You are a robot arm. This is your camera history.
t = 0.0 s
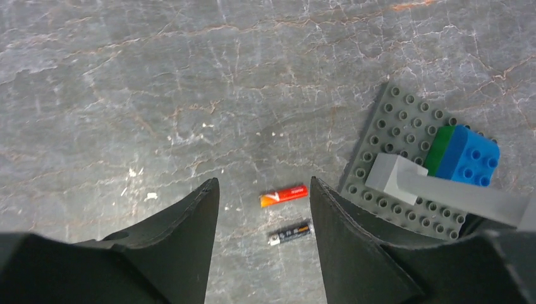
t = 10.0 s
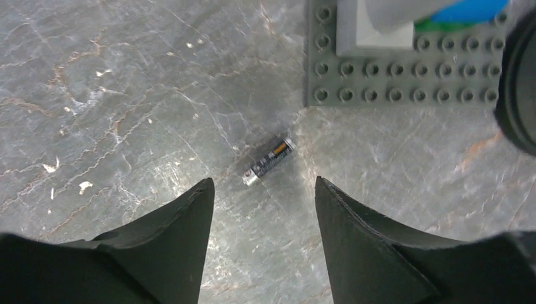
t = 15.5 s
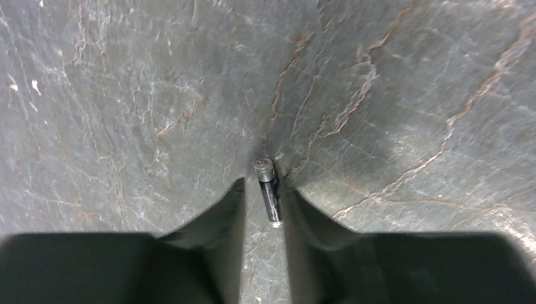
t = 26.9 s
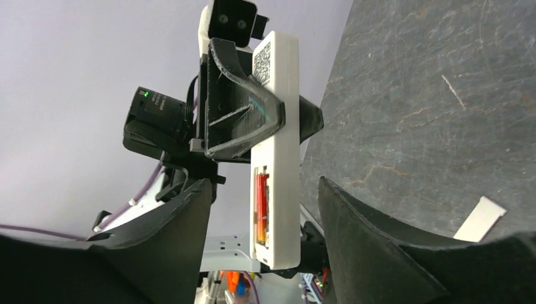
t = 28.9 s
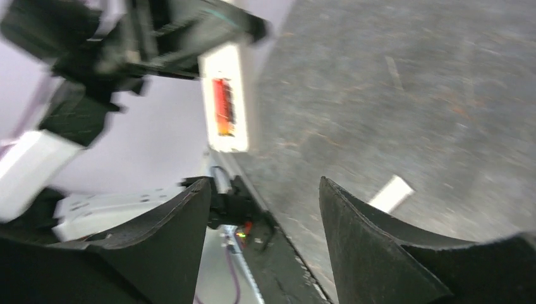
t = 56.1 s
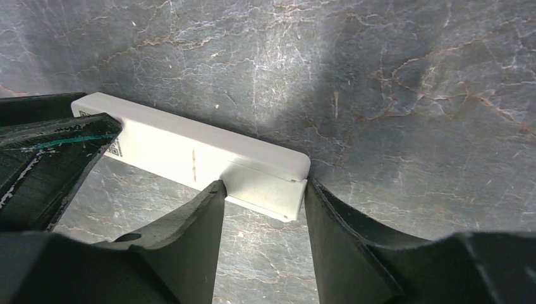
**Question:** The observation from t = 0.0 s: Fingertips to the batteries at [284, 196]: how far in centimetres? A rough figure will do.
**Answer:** 9 cm

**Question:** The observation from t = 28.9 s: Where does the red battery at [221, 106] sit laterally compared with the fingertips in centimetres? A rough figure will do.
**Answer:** 3 cm to the left

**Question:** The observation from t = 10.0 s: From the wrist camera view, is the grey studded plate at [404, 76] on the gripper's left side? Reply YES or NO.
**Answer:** NO

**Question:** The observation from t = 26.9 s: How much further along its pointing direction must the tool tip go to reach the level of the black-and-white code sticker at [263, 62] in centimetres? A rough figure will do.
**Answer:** 8 cm

